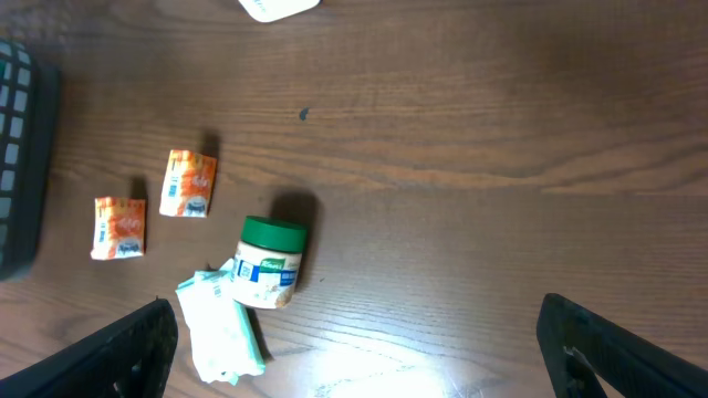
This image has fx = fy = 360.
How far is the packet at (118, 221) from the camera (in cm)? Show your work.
Real span ≈ 7.2 cm
Edge pixels: (117, 258), (119, 198)
Span in the image = √((119 − 117)² + (258 − 198)²) = 60 px
Depth = focal length × real span ÷ span in the image = 360 × 7.2 ÷ 60 = 43.2 cm
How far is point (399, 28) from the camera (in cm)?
39.3
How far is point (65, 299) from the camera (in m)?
0.502
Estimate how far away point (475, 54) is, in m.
0.369
